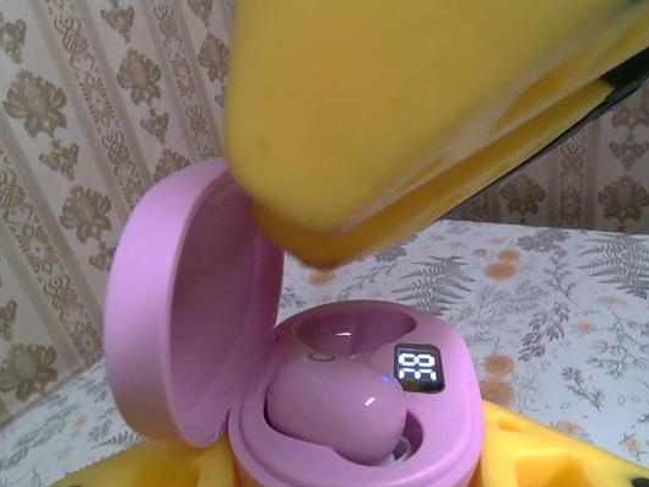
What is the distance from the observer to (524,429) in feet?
0.24

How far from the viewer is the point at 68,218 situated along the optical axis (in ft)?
1.93

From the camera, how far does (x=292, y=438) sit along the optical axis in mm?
66

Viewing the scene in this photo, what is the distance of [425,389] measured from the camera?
7.5 centimetres

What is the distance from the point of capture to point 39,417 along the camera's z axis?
51.6 centimetres

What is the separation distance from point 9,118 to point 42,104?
0.131 feet

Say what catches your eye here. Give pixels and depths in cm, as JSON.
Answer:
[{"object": "small lit display", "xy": [416, 367], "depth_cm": 8.1}, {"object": "charging case", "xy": [319, 482], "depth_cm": 5.8}]

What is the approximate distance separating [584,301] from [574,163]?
0.830 feet

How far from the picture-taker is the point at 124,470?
0.07 m

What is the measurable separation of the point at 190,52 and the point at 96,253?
1.052ft

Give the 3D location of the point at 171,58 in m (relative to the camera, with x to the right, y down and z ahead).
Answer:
(-0.215, -0.260, 0.686)

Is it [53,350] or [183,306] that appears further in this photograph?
[53,350]

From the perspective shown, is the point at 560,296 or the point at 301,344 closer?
the point at 301,344

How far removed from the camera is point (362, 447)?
0.206 ft

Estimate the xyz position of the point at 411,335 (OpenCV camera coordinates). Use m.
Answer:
(0.017, 0.018, 0.092)

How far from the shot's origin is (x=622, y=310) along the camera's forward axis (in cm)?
48.2

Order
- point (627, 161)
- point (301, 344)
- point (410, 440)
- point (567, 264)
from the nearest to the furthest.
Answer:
1. point (410, 440)
2. point (301, 344)
3. point (567, 264)
4. point (627, 161)

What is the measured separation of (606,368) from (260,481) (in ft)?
1.48
